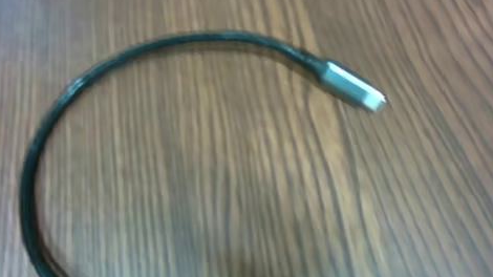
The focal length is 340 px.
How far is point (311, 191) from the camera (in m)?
0.141
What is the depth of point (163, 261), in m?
0.133
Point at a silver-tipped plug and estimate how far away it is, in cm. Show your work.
Position in the image: (339, 79)
Edge pixels: (322, 70), (384, 105)
Size in pixels = sqrt((384 - 322)**2 + (105 - 70)**2) = 71 px
Actual size ~ 3.2 cm
Depth = focal length * actual size / size in pixels = 340 * 3.2 / 71 = 15.3 cm
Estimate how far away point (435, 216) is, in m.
0.136
